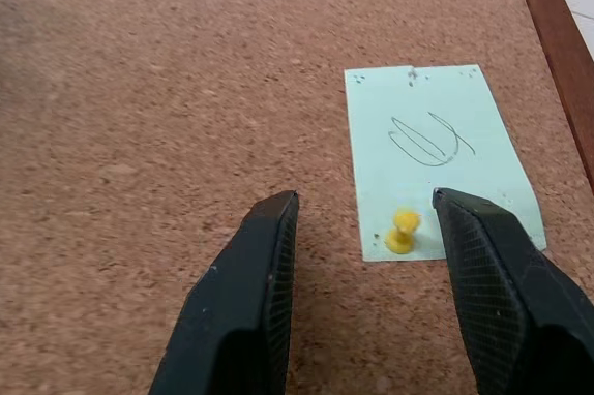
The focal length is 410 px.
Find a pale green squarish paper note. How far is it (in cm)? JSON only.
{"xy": [442, 107], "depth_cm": 14.5}
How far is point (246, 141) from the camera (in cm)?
13.0
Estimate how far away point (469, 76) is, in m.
0.156
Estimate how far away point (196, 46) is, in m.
0.160
